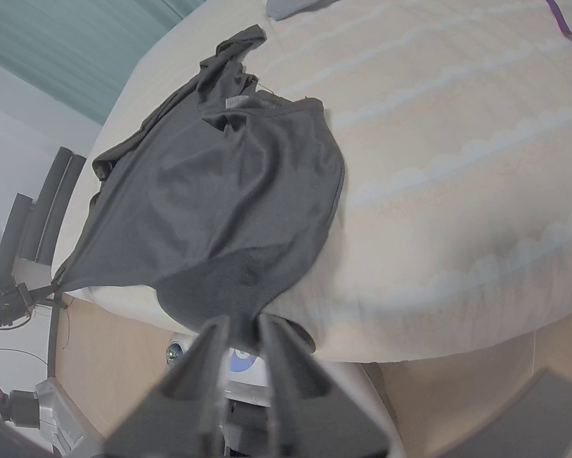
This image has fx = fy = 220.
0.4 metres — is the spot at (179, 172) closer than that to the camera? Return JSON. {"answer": true}
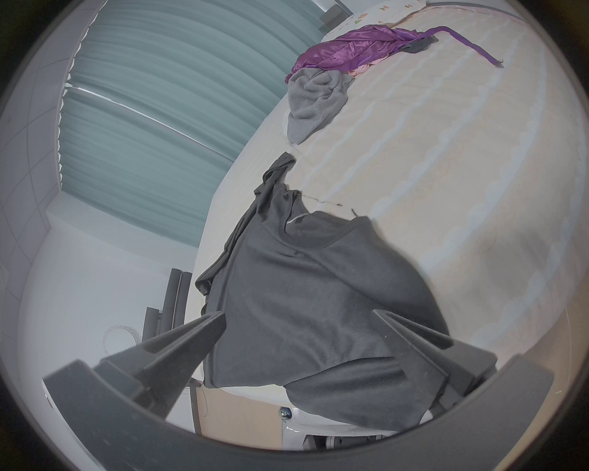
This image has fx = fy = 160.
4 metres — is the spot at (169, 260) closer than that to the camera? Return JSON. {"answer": true}
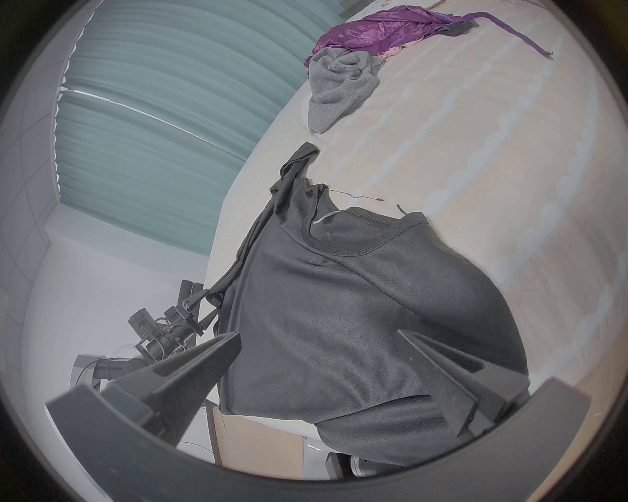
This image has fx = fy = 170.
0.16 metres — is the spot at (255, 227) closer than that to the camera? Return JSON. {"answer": false}
